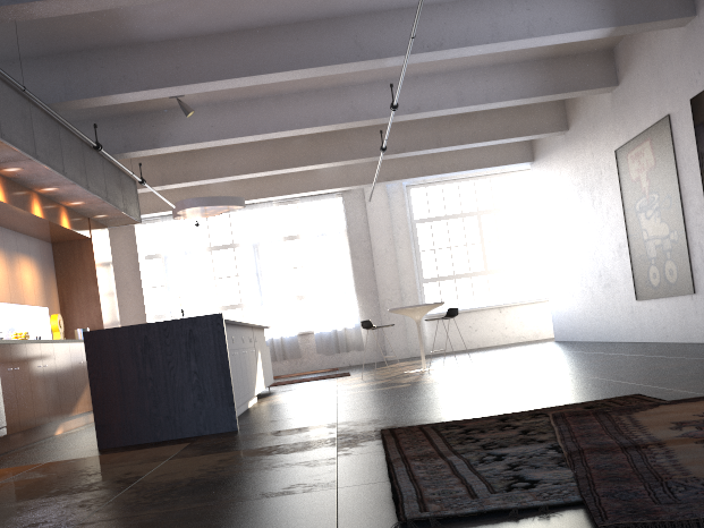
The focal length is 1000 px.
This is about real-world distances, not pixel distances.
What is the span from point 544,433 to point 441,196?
57.5ft

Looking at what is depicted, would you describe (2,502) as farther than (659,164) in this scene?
No

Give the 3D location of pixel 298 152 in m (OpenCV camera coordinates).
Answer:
(-0.87, -1.81, 16.41)

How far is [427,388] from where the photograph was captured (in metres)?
10.2

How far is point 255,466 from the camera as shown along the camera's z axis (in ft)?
17.7

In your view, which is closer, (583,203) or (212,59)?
(212,59)

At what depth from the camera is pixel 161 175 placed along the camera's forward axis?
16351 mm

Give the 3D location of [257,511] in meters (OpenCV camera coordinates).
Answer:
(-0.37, 0.96, 3.86)

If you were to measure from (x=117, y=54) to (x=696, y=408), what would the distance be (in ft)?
24.8

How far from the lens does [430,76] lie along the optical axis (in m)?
13.6

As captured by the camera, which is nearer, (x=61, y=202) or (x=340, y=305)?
(x=61, y=202)

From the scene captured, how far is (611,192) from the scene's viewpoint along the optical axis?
14.5 metres

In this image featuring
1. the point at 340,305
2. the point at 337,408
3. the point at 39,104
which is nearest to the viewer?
the point at 337,408

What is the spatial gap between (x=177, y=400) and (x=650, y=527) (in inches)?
231

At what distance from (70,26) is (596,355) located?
7.02m

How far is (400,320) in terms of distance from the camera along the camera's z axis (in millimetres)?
21706

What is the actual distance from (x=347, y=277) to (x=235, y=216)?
2801mm

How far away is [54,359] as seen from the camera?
36.2 ft

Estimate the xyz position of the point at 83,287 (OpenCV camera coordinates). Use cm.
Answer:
(-365, 32, 1359)

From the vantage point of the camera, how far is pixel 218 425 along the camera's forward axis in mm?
8035

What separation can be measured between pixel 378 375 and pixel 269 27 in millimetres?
6000

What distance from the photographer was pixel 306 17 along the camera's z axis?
34.6 ft

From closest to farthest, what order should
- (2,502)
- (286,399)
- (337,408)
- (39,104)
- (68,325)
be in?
1. (2,502)
2. (337,408)
3. (39,104)
4. (286,399)
5. (68,325)
